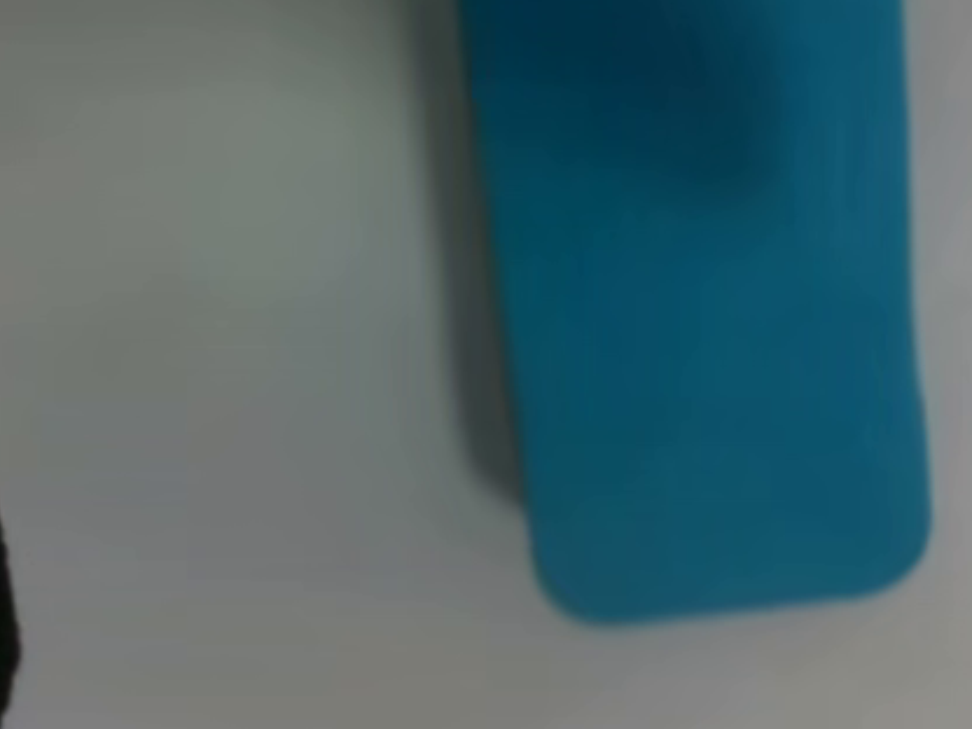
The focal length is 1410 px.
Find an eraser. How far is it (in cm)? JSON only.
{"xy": [688, 129], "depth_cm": 16.8}
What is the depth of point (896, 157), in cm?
17.1
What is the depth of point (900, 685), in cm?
20.5
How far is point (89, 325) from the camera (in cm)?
18.9
